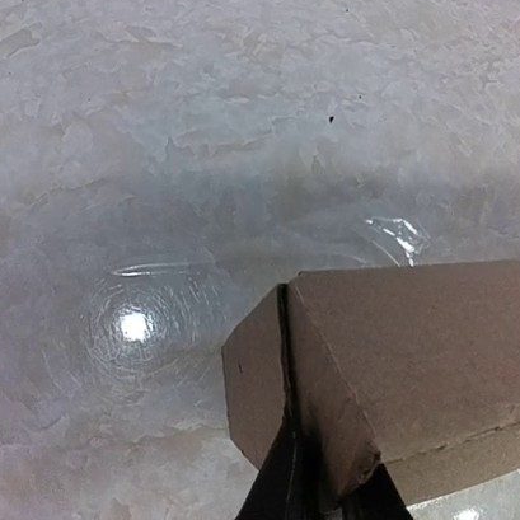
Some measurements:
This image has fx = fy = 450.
delta to the box at 455,374 (gripper frame): Right by 2.6 centimetres, then up by 2.3 centimetres, then back by 0.2 centimetres
